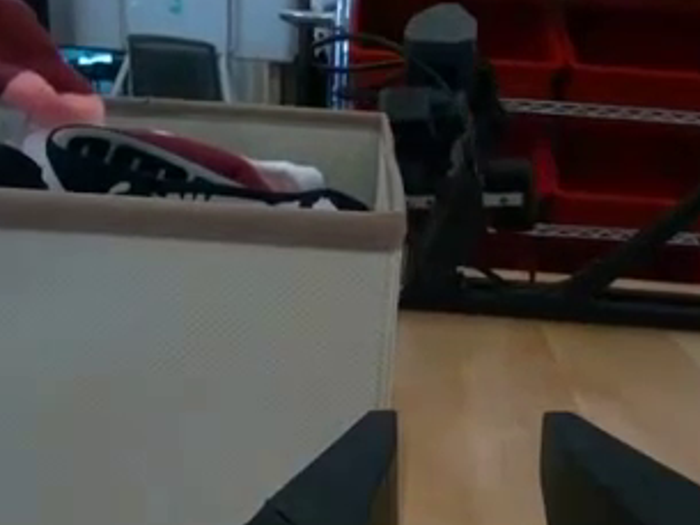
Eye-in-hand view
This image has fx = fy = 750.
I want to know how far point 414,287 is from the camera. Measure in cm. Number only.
74.6
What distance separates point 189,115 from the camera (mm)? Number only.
460
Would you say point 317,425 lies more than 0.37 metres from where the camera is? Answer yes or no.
no
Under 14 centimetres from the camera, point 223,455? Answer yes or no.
no
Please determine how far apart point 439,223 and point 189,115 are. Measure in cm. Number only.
21.1
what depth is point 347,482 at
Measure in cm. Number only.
7.9
